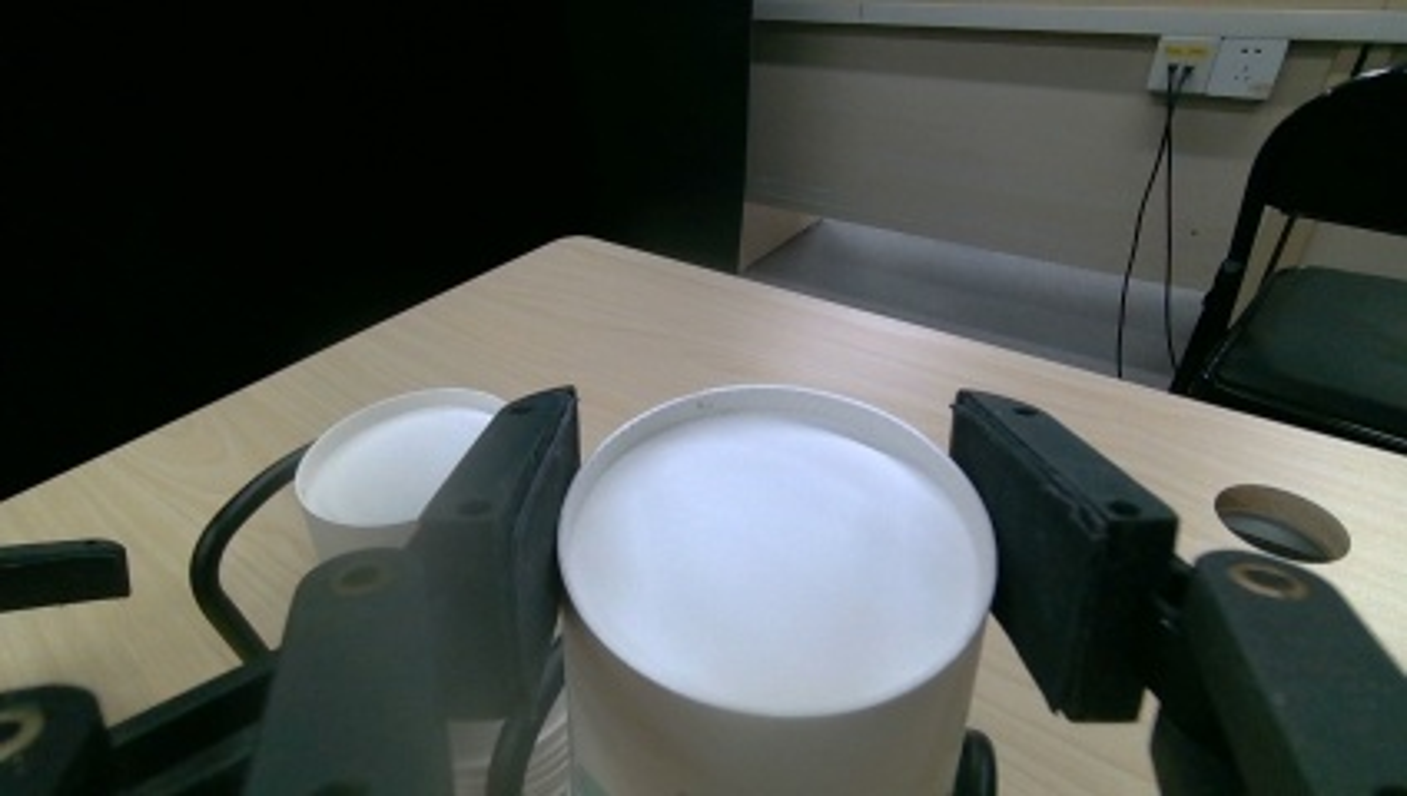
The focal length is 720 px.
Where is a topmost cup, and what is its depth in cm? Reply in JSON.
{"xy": [379, 462], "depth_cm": 17.1}
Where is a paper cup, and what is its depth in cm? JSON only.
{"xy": [778, 548], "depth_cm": 8.4}
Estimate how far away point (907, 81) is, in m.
1.41
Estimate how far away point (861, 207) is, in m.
1.61
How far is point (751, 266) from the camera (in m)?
1.96
